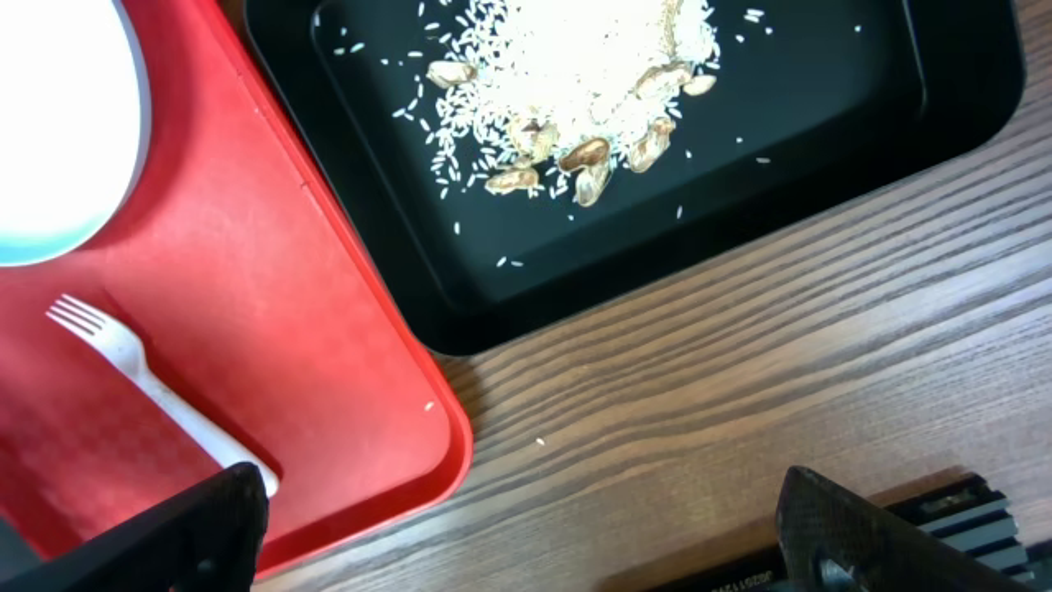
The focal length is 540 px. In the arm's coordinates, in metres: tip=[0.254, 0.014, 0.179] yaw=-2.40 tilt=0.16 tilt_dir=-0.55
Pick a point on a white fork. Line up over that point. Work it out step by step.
White fork: at (89, 323)
Spot straight below the gripper: (538, 262)
Offset right in the picture ≈ -0.254 m
Offset up in the picture ≈ -0.041 m
Picture right, in the arm's axes = (cos(yaw), sin(yaw)) = (cos(-2.40), sin(-2.40)) = (-0.737, -0.675)
Picture up, in the arm's axes = (-sin(yaw), cos(yaw)) = (0.675, -0.737)
Move = offset right × picture right + offset up × picture up = -0.254 × (-0.737, -0.675) + (-0.041) × (0.675, -0.737) = (0.160, 0.202) m
Target = tip + move = (0.254, 0.014) + (0.160, 0.202) = (0.414, 0.216) m
Length of the move = √(0.160² + 0.202²) = 0.258 m
Lined up to begin with (within 0.02 m)? 0.258 ≥ 0.02, so no
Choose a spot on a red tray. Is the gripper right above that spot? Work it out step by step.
Red tray: at (227, 265)
Spot straight below the gripper: (538, 262)
Offset right in the picture ≈ -0.169 m
Offset up in the picture ≈ -0.007 m
Picture right, in the arm's axes = (cos(yaw), sin(yaw)) = (cos(-2.40), sin(-2.40)) = (-0.737, -0.675)
Picture up, in the arm's axes = (-sin(yaw), cos(yaw)) = (0.675, -0.737)
Move = offset right × picture right + offset up × picture up = -0.169 × (-0.737, -0.675) + (-0.007) × (0.675, -0.737) = (0.120, 0.119) m
Target = tip + move = (0.254, 0.014) + (0.120, 0.119) = (0.374, 0.133) m
Length of the move = √(0.120² + 0.119²) = 0.169 m
Lined up (within 0.02 m)? 0.169 ≥ 0.02, so no
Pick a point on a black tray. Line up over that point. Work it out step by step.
Black tray: at (863, 104)
Spot straight below the gripper: (538, 262)
Offset right in the picture ≈ 0.149 m
Offset up in the picture ≈ 0.079 m
Picture right, in the arm's axes = (cos(yaw), sin(yaw)) = (cos(-2.40), sin(-2.40)) = (-0.737, -0.675)
Picture up, in the arm's axes = (-sin(yaw), cos(yaw)) = (0.675, -0.737)
Move = offset right × picture right + offset up × picture up = 0.149 × (-0.737, -0.675) + 0.079 × (0.675, -0.737) = (-0.056, -0.159) m
Target = tip + move = (0.254, 0.014) + (-0.056, -0.159) = (0.198, -0.145) m
Length of the move = √((-0.056)² + (-0.159)²) = 0.169 m
Lined up to begin with (within 0.02 m)? 0.169 ≥ 0.02, so no
